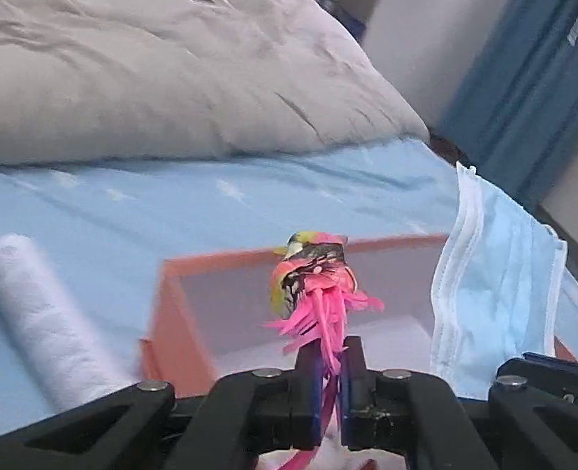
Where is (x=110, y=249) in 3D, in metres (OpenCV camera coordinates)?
(-0.174, 0.014, 0.490)

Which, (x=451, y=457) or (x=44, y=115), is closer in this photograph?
(x=451, y=457)

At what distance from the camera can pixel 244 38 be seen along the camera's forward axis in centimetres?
89.8

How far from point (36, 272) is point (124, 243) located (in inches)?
5.27

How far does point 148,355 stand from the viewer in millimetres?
384

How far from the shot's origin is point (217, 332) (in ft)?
1.37

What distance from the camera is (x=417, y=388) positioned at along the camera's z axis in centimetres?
9.9

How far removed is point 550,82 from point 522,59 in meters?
0.21

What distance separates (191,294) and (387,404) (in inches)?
11.15

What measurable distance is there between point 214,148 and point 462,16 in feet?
5.86

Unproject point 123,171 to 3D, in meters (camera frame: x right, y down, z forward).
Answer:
(-0.192, -0.073, 0.583)

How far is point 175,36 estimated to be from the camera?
2.524ft

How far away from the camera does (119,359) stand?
39.2cm

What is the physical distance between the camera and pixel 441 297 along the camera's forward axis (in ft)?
0.76

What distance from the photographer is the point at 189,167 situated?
0.63m

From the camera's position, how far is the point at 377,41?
74.51 inches

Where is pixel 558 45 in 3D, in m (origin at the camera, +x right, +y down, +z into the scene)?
(1.139, -0.813, 1.929)

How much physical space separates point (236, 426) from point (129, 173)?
53.8 centimetres

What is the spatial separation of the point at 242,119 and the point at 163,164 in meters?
0.12

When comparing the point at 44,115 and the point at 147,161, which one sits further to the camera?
the point at 147,161

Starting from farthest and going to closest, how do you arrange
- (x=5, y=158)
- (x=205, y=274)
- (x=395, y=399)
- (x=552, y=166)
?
(x=552, y=166) > (x=5, y=158) > (x=205, y=274) > (x=395, y=399)

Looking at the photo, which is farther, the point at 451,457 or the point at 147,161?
the point at 147,161

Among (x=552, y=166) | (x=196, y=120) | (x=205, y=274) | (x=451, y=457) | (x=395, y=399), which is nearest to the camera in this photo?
(x=451, y=457)
